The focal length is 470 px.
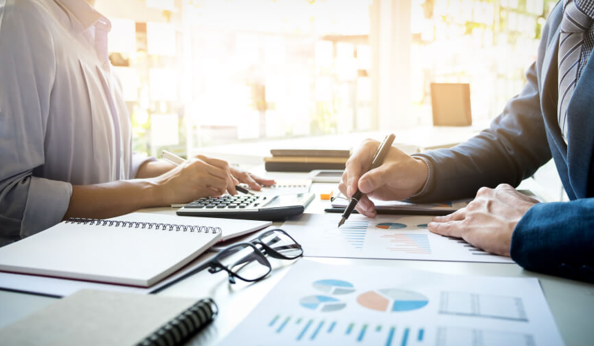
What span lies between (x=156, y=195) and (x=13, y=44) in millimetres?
451

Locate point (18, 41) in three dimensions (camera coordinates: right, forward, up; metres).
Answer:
(-0.62, 1.04, 0.29)

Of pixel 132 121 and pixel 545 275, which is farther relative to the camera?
pixel 132 121

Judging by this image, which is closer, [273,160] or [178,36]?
[273,160]

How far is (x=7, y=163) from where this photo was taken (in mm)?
992

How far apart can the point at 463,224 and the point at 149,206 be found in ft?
2.29

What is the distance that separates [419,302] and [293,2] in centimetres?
238

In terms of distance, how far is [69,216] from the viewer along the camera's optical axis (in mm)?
1045

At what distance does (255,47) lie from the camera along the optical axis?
2.53 m

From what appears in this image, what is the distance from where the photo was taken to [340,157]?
5.31 feet

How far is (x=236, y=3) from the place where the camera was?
8.09 ft

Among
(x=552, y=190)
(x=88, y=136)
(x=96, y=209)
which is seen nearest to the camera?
(x=96, y=209)

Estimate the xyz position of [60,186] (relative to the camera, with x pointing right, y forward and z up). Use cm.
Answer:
(-52, 103, -3)

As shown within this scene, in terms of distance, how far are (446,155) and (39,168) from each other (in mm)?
994

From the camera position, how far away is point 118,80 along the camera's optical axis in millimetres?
1579

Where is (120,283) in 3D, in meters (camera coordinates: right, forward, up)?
(-0.21, 0.57, -0.13)

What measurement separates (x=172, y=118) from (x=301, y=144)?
646 millimetres

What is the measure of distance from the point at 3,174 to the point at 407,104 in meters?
2.49

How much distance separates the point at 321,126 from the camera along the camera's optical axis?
9.18 feet

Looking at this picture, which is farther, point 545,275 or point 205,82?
point 205,82

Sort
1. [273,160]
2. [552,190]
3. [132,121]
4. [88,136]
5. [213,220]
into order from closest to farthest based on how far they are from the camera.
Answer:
[213,220], [88,136], [273,160], [132,121], [552,190]

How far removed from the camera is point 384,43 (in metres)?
2.94

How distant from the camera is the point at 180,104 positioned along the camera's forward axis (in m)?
2.32
